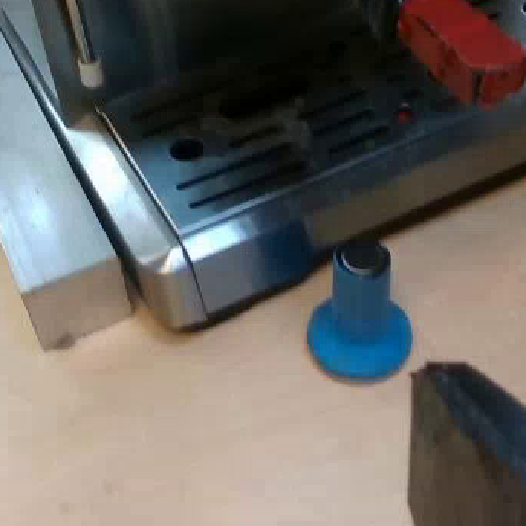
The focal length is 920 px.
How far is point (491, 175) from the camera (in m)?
0.50
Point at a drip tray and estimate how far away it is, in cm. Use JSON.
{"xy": [251, 132], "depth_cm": 49.6}
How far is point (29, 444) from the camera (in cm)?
45.2
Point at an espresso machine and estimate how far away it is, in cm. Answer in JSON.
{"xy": [254, 78], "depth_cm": 52.6}
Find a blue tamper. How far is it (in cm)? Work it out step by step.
Position in the image: (360, 335)
Edge pixels: (315, 310), (402, 310)
Apparent size = 402 - 315 = 87 px
Physical size ≈ 4.2 cm
Distance from the camera = focal length · physical size / apparent size = 920 · 4.2 / 87 = 44.4 cm
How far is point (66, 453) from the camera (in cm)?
44.6
